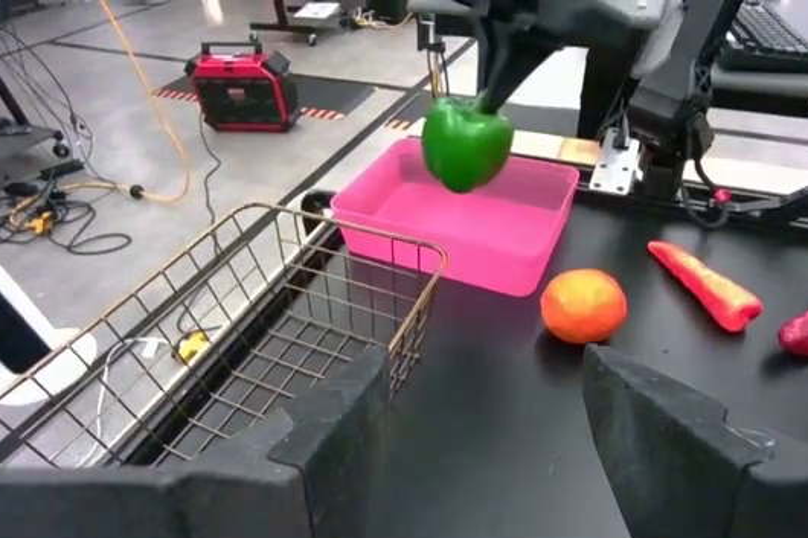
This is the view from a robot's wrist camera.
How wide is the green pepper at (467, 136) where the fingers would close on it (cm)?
7.6
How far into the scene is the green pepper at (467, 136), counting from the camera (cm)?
40.3
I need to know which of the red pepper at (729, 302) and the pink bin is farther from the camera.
pink bin
